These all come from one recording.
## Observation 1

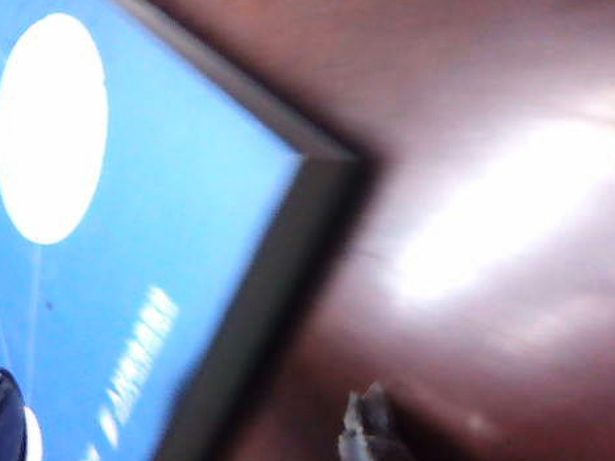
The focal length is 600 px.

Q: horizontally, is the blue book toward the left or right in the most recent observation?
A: left
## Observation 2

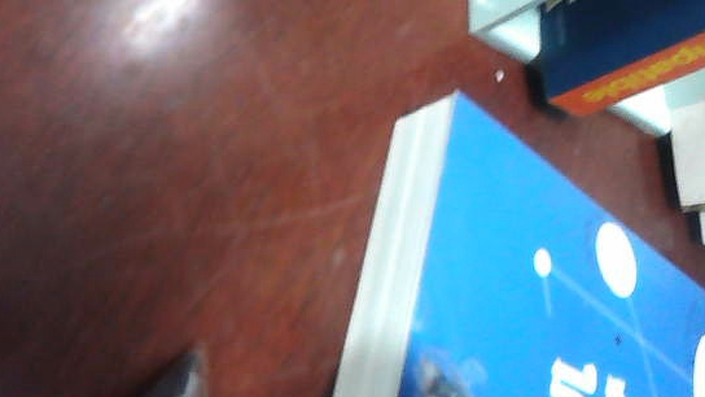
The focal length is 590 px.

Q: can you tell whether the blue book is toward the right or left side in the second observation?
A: right
